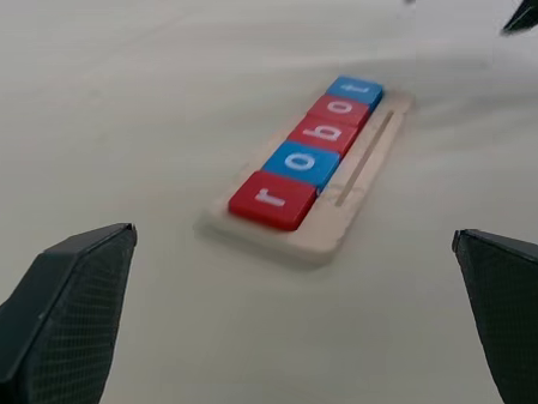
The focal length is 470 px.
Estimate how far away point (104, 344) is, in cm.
8.0
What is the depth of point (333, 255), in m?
0.18
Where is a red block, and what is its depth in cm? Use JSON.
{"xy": [277, 202], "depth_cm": 19.3}
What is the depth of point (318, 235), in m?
0.18
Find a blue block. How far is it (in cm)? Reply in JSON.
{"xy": [298, 162], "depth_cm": 21.8}
